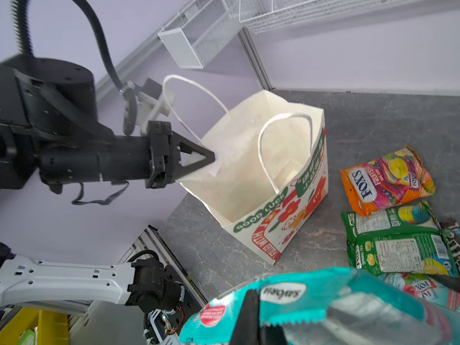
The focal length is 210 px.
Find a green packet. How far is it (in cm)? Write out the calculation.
Pixel: (396, 241)
Endpoints: (394, 207), (403, 271)
Apparent size = sqrt((403 - 394)^2 + (271 - 207)^2) = 65 px
Real size: about 11.6 cm
Depth = focal length * real size / apparent size = 210 * 11.6 / 65 = 37.5 cm
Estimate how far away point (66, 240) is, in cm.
61.6
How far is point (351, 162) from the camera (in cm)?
53.4
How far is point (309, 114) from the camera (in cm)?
33.9
